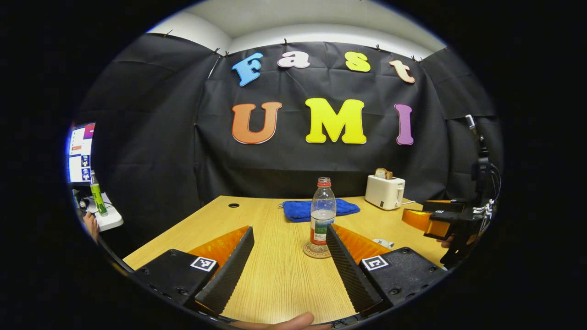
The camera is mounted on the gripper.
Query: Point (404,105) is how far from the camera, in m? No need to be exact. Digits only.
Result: 0.65
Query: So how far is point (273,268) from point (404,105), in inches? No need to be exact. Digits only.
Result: 44
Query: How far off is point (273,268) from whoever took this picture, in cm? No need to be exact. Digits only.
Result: 25
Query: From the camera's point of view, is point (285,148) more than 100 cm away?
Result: no
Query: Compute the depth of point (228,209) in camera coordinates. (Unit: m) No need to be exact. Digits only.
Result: 0.57
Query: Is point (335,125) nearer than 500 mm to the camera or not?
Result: no
